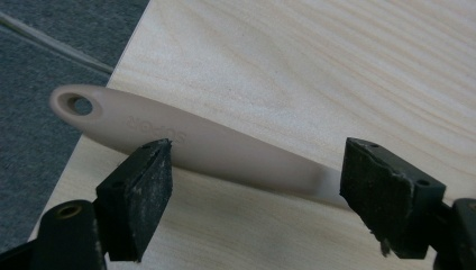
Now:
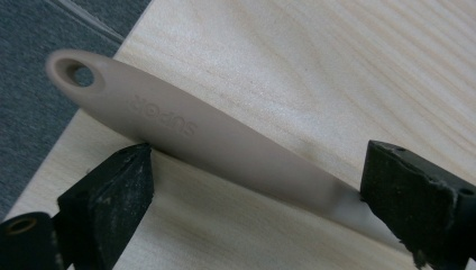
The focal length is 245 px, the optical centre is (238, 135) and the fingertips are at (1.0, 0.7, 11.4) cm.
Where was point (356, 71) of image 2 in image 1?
[321, 67]
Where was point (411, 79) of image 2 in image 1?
[370, 67]
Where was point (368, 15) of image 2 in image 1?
[323, 17]
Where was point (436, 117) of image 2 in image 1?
[398, 97]
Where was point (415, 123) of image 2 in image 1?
[381, 104]
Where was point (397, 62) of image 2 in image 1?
[356, 54]
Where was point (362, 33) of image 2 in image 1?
[320, 33]
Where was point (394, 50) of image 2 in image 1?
[351, 43]
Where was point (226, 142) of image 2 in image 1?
[215, 144]
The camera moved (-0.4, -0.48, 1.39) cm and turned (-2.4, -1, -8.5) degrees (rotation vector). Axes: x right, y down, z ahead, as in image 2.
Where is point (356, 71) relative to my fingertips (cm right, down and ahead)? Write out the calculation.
Same point in image 1: (321, 67)
Lens distortion: small
Corrected for the turn = (321, 67) rotated by (2.4, 1, 8.5) degrees = (337, 69)
Shift in x = 337 - 356 = -19 px
Pixels from centre = 337 - 238 = 99 px
Depth = (focal length * move right - pixels from centre * move ahead) / shift = (245 * (-0.4) - 99 * 1.39) / (-19) = (-98 - 137.61) / (-19) = -235.61 / (-19) = 12.4 cm
Right of the camera = (x - centre x) * depth / focal length = (356 - 238) * 12.4 / 245 = 6.0 cm
Down from the camera = (y - centre y) * depth / focal length = (71 - 135) * 12.4 / 245 = -3.2 cm
Offset = (right, down, depth) - fingertips = (6.0, -3.2, 12.4) - (1.0, 0.7, 11.4) = (5.0, -3.9, 1.0) cm
Between the fingers? no
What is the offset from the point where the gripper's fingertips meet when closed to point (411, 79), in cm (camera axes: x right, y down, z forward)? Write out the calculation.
Same point in image 1: (370, 67)
Lens distortion: small
Corrected for the turn = (370, 67) rotated by (2.4, 1, 8.5) degrees = (387, 76)
Shift in x = 387 - 411 = -24 px
Pixels from centre = 387 - 238 = 149 px
Depth = (focal length * move right - pixels from centre * move ahead) / shift = (245 * (-0.4) - 149 * 1.39) / (-24) = (-98 - 207.11) / (-24) = -305.11 / (-24) = 12.7 cm
Right of the camera = (x - centre x) * depth / focal length = (411 - 238) * 12.7 / 245 = 9.0 cm
Down from the camera = (y - centre y) * depth / focal length = (79 - 135) * 12.7 / 245 = -2.9 cm
Offset = (right, down, depth) - fingertips = (9.0, -2.9, 12.7) - (1.0, 0.7, 11.4) = (8.0, -3.6, 1.3) cm
Between the fingers? no
